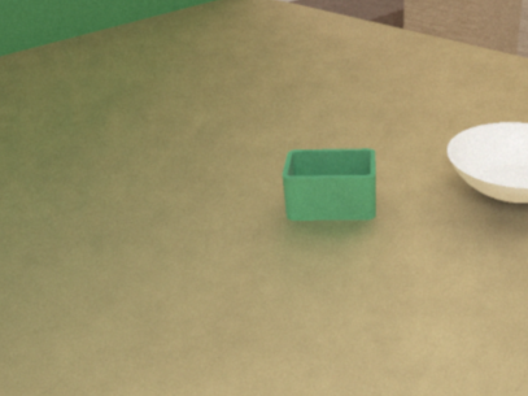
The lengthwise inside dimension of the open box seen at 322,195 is 73 mm.
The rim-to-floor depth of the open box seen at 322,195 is 39 mm.
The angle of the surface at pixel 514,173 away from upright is 90 degrees.
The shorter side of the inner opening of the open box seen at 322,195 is 47 mm.
